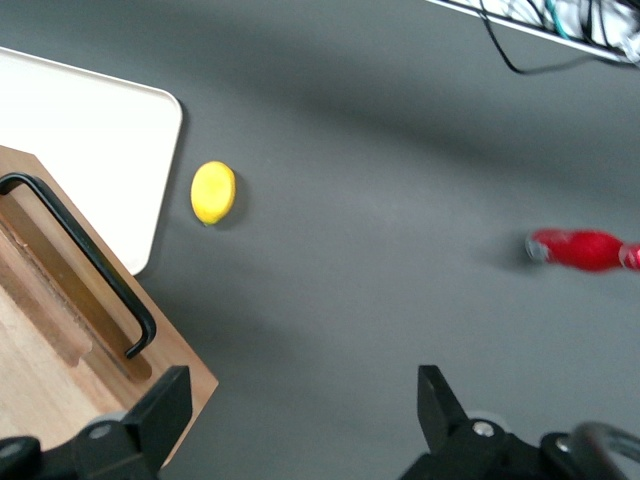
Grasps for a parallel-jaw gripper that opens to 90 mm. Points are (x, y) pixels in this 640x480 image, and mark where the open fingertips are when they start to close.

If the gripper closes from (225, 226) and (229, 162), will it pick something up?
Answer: Yes

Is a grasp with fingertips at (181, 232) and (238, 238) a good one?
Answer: No

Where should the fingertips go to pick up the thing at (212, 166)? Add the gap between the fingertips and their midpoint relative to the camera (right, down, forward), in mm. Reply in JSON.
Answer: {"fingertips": [[188, 193], [247, 189]], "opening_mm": 84, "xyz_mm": [-152, -69, 546]}

